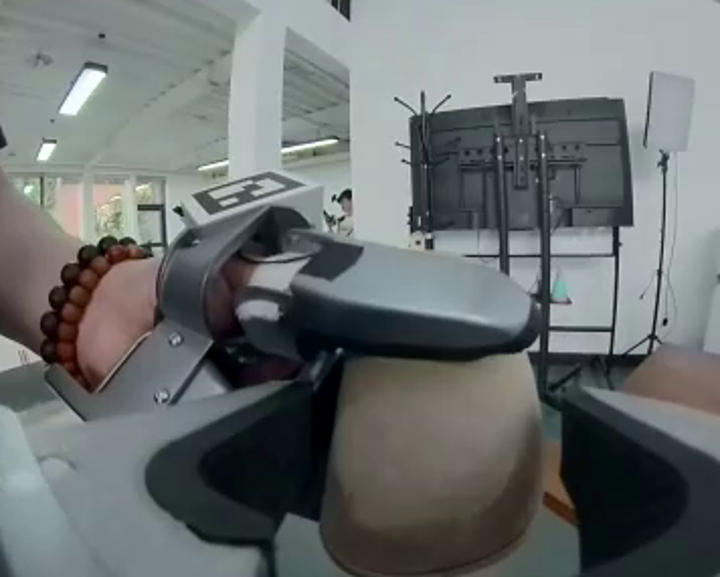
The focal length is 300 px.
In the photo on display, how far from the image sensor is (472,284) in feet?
0.329

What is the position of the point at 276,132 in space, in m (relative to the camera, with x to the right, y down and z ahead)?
(-0.498, -0.842, 1.579)

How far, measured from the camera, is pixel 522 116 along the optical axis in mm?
1138

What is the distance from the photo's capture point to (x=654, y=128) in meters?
0.866

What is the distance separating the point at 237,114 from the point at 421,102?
1.004 metres

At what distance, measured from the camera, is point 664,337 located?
130.4 cm

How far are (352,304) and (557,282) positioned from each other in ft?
4.917

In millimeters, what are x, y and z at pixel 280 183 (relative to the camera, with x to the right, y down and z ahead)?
(-44, -54, 157)

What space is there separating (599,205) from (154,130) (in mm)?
4831

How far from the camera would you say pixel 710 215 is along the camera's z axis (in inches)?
38.99

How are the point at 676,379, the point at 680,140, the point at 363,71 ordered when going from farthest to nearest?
the point at 363,71 → the point at 680,140 → the point at 676,379

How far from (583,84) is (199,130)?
439.3 centimetres

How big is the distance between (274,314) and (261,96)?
175.2 centimetres

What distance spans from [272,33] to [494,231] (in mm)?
1719

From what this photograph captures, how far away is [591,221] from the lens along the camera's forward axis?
1.155m

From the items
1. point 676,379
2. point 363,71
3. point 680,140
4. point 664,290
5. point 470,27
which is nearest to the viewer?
point 676,379

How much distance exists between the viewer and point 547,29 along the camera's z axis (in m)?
1.213

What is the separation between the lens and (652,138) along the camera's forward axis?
0.894 m

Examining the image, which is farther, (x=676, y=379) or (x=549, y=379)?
(x=549, y=379)

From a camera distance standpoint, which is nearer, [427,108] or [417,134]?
[417,134]

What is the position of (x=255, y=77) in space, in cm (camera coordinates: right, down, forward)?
(-60.5, -107.4, 139.5)

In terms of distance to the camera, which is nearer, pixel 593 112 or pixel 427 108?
pixel 593 112

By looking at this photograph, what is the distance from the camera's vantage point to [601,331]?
1354 millimetres
